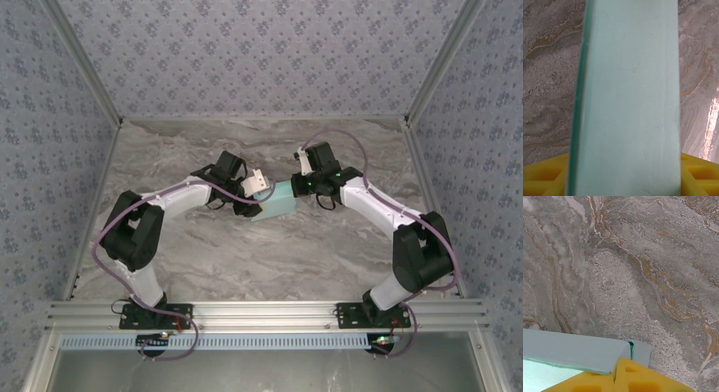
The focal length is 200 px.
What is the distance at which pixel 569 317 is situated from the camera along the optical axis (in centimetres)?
23.4

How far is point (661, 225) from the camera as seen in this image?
0.756 feet

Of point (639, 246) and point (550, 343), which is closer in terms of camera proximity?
point (550, 343)

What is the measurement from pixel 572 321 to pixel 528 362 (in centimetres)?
14.5

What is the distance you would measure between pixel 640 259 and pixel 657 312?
63mm

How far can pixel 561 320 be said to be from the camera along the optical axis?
0.23 metres

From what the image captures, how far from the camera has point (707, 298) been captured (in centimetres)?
20.6

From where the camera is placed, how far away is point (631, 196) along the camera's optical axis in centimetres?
24.5

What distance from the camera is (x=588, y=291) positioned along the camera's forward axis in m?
0.23

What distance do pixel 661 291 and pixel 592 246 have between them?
98 millimetres

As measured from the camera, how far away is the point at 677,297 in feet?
0.70

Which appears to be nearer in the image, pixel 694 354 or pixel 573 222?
pixel 694 354

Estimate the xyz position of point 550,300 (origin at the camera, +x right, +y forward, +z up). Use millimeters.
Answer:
(-86, 244, -8)

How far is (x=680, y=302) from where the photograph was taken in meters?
0.21

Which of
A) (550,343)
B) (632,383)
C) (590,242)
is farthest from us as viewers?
(590,242)

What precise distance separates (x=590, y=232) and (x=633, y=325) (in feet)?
0.41

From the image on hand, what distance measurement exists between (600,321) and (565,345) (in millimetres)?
126

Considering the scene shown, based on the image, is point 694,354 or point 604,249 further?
point 604,249

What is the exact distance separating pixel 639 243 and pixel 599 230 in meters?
0.05

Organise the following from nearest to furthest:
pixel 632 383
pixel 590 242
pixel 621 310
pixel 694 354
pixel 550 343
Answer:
pixel 632 383
pixel 550 343
pixel 694 354
pixel 621 310
pixel 590 242

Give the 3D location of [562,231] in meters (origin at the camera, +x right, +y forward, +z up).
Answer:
(-0.076, 0.258, 0.081)

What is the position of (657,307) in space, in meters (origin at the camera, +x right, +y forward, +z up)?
(0.038, 0.215, -0.014)

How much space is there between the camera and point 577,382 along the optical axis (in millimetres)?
71
